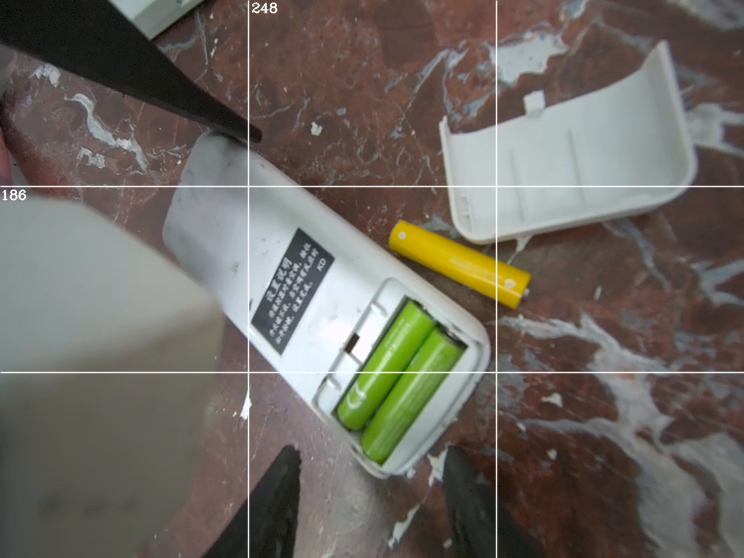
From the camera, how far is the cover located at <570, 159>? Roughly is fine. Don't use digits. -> nine centimetres
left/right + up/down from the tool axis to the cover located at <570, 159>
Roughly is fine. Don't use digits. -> right six centimetres, up eight centimetres
